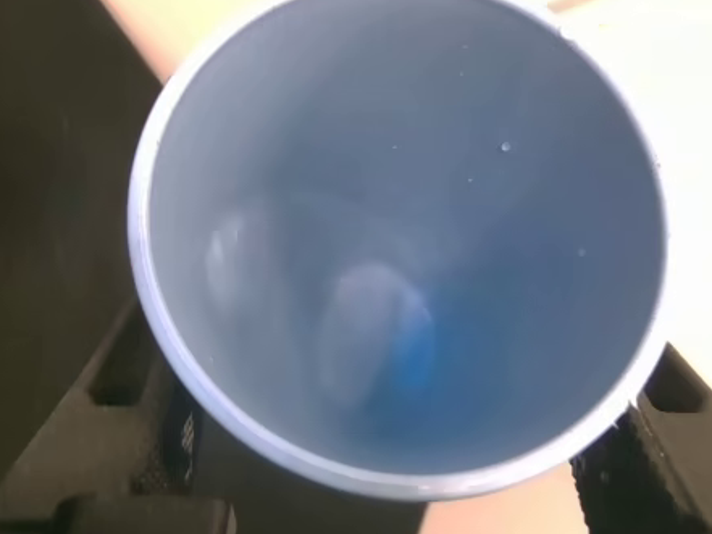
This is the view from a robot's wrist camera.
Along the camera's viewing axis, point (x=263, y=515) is 15.4in out.
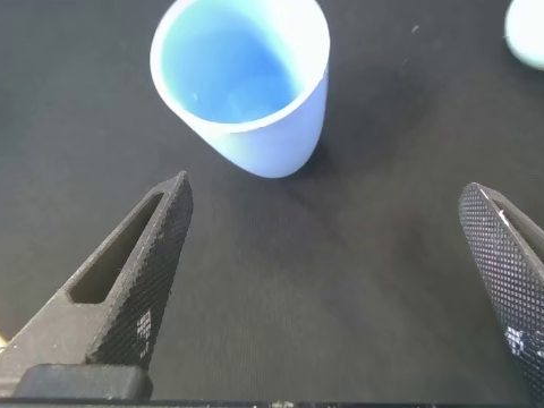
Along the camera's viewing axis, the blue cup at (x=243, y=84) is 9.0in out.
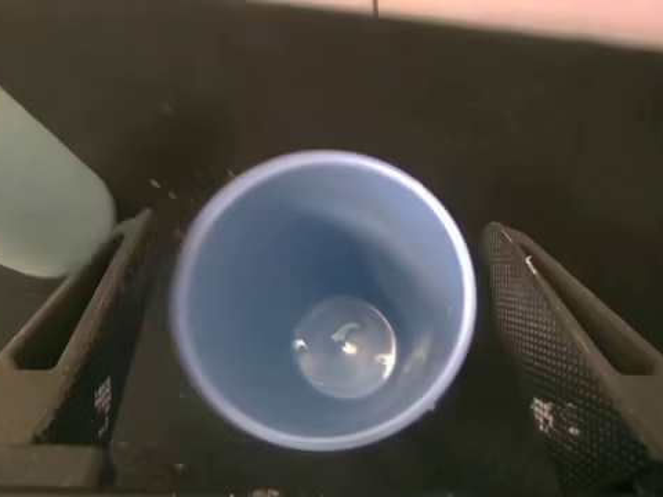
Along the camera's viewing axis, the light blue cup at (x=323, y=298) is 7.8in out.
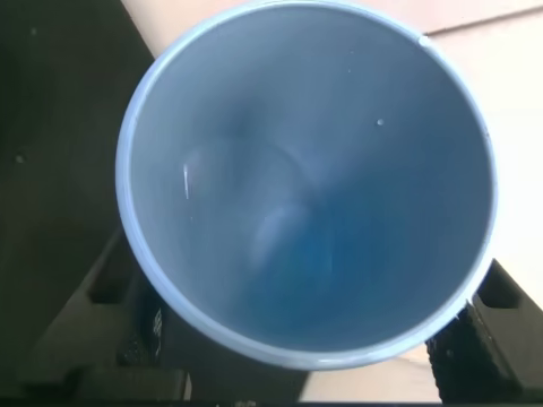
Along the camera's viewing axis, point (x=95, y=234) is 10.0in out.
